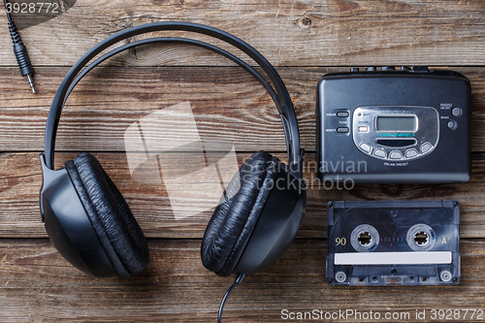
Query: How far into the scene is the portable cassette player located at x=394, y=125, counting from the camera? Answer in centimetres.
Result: The camera is 33.2 cm from the portable cassette player located at x=394, y=125.
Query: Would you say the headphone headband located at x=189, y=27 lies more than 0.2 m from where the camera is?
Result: Yes.
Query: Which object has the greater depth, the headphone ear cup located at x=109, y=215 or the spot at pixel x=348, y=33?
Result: The spot at pixel x=348, y=33 lies farther out.
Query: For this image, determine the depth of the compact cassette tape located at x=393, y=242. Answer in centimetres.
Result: It's about 35.4 cm away.
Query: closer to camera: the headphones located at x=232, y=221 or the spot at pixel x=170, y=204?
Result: The headphones located at x=232, y=221 is closest.
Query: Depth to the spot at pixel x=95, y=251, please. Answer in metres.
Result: Depth: 0.282 m.
